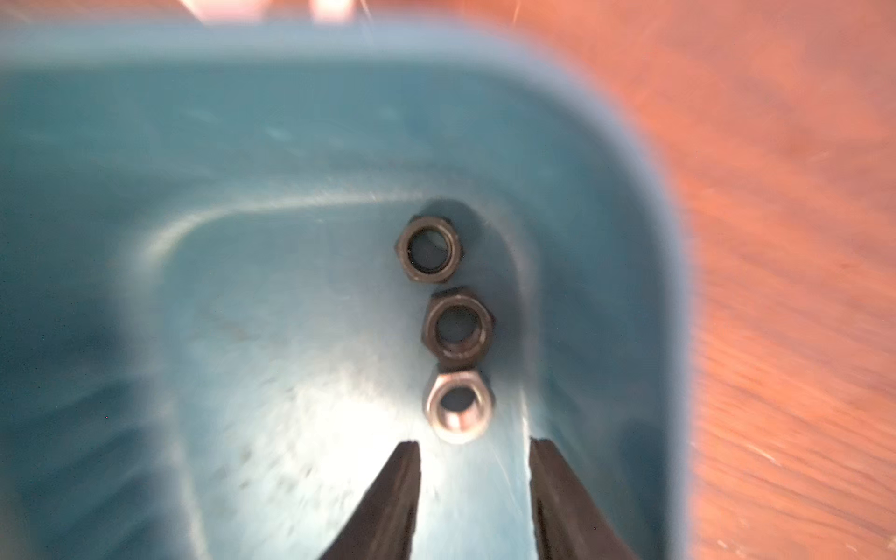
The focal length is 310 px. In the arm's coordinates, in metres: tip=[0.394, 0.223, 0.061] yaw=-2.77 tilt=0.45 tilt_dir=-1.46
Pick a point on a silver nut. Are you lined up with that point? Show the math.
Silver nut: pixel (459, 407)
Going straight down, the gripper lands at: (468, 423)
Gap right in the picture ~ -0.003 m
Gap up in the picture ~ 0.004 m
Picture right, in the arm's axes = (cos(yaw), sin(yaw)) = (cos(-2.77), sin(-2.77)) = (-0.932, -0.363)
Picture up, in the arm's axes = (-sin(yaw), cos(yaw)) = (0.363, -0.932)
Move = gap right * picture right + gap up * picture up = -0.003 * (-0.932, -0.363) + 0.004 * (0.363, -0.932) = (0.004, -0.003) m
Goal = tip + move = (0.394, 0.223) + (0.004, -0.003) = (0.398, 0.220) m
Distance to move = sqrt(0.004**2 + (-0.003)**2) = 0.005 m
Lined up (within 0.02 m)? 0.005 < 0.02, so yes
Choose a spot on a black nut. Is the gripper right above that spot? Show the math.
Black nut: pixel (428, 250)
Going straight down, the gripper lands at: (468, 423)
Gap right in the picture ~ -0.016 m
Gap up in the picture ~ 0.062 m
Picture right, in the arm's axes = (cos(yaw), sin(yaw)) = (cos(-2.77), sin(-2.77)) = (-0.932, -0.363)
Picture up, in the arm's axes = (-sin(yaw), cos(yaw)) = (0.363, -0.932)
Move = gap right * picture right + gap up * picture up = -0.016 * (-0.932, -0.363) + 0.062 * (0.363, -0.932) = (0.037, -0.052) m
Goal = tip + move = (0.394, 0.223) + (0.037, -0.052) = (0.431, 0.171) m
Distance to move = sqrt(0.037**2 + (-0.052)**2) = 0.064 m
Lined up (within 0.02 m)? 0.064 >= 0.02, so no
